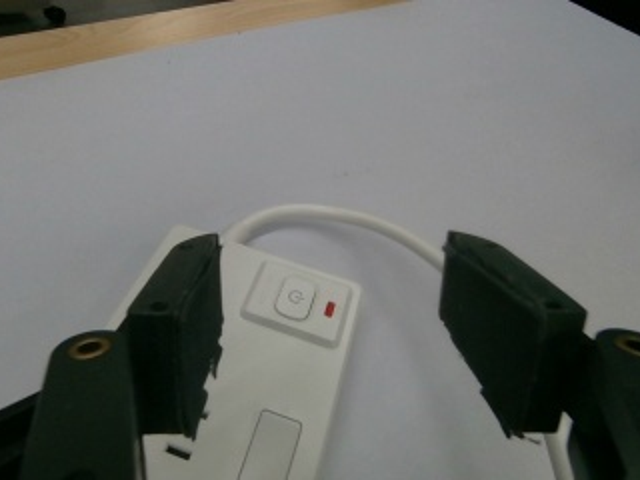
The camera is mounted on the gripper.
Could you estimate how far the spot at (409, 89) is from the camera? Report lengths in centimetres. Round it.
33 centimetres.
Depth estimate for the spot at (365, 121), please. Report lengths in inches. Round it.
12 inches.
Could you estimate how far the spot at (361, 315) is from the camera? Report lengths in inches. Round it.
8 inches.
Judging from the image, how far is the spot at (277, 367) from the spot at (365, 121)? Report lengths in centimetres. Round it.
20 centimetres.
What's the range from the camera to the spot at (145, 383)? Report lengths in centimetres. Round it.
7 centimetres.
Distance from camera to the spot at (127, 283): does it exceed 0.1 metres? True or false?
True.
